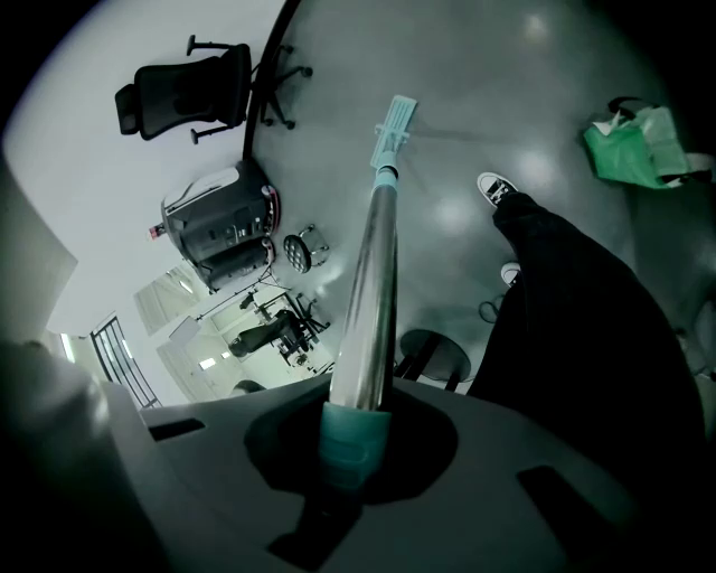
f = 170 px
(1) between the surface at (292,291) and the surface at (335,226) which is further from camera
Solution: The surface at (292,291) sits farther back.
(2) The surface at (489,210): less than 1.1 m from camera? (Y/N)
Solution: Y.
(3) Farther one, the surface at (443,249) or the surface at (239,231)?
Solution: The more distant is the surface at (239,231).
(4) Please tell me the depth of the surface at (222,375) as seen from the camera. I need it in meters.
Solution: Looks like 3.91 m.
(5) How far apart, point to point, are the surface at (292,291) and the surface at (309,259) (meters)?
Solution: I'd say 1.44 m.
(6) How far from the camera would you say the surface at (309,259) is (meters)?
Solution: The surface at (309,259) sits about 1.29 m away.
(7) Report the point-to-point distance between the surface at (239,231) and the surface at (443,249). I need it in meters.
Solution: It's about 1.73 m.
